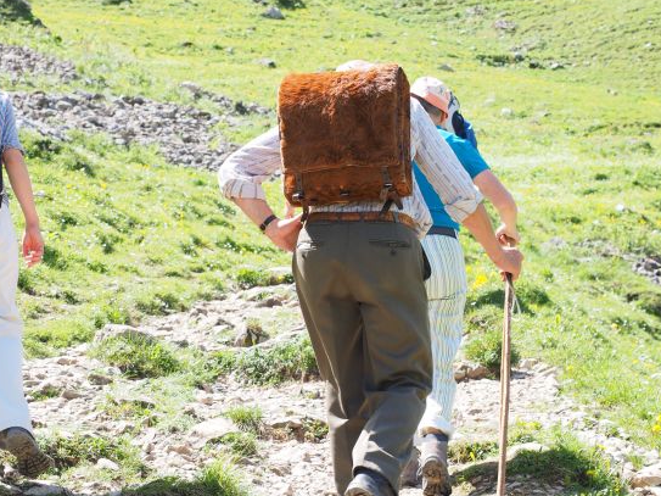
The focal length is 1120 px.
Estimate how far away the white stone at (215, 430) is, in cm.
828.9
